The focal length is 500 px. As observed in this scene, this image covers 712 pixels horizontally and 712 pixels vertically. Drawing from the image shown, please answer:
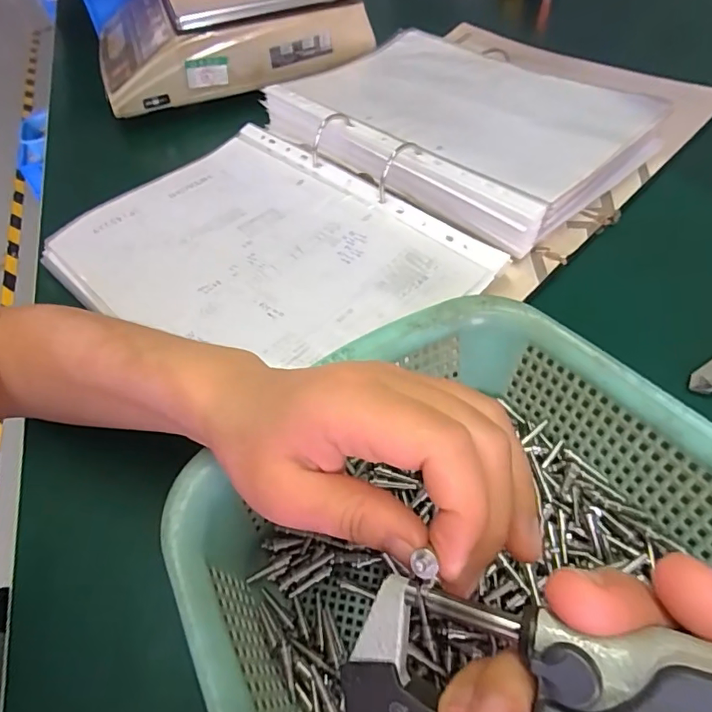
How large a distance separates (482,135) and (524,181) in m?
0.088

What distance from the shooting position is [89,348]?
247mm

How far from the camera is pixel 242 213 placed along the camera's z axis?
0.418 metres

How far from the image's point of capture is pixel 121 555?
0.282 meters

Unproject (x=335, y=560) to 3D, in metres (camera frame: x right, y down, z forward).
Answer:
(-0.012, 0.101, 0.262)

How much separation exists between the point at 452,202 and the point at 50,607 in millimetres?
381

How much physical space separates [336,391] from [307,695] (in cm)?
15.4

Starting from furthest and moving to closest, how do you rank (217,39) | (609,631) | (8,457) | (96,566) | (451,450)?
(8,457) > (217,39) > (96,566) > (451,450) > (609,631)

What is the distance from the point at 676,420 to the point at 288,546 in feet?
0.630

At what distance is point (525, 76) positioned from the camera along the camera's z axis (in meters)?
0.519

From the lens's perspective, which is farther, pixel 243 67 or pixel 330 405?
pixel 243 67

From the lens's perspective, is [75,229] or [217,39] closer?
[75,229]

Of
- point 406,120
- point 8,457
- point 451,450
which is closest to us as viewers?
point 451,450

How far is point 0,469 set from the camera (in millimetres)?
1044

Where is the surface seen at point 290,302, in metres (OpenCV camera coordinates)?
(-0.048, -0.040, 0.360)

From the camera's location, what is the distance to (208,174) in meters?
0.451

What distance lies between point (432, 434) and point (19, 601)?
0.825 feet

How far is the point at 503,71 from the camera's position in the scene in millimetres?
519

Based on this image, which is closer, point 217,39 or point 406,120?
point 406,120

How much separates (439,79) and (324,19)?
15.1 centimetres

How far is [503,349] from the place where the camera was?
29.5 centimetres

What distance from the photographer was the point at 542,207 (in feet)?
1.222

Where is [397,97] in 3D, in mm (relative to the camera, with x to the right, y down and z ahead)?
(42, -267, 501)
